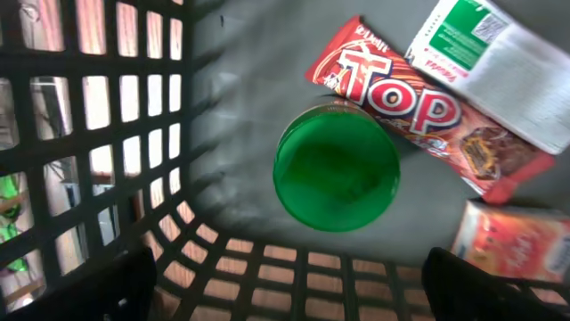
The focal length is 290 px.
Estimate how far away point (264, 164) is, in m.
0.24
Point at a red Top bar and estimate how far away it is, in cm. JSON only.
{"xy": [419, 112], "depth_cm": 19.9}
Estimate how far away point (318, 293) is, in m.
0.20
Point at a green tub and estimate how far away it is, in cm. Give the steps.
Position in the image: (337, 167)
Endpoints: (290, 214), (379, 125)
Size in the image = √((379 - 290)² + (214 - 125)²) = 126 px
Real size ≈ 6.5 cm
Distance from the camera = focal length × real size / size in the image = 290 × 6.5 / 126 = 15.0 cm
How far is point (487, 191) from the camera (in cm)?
21.5
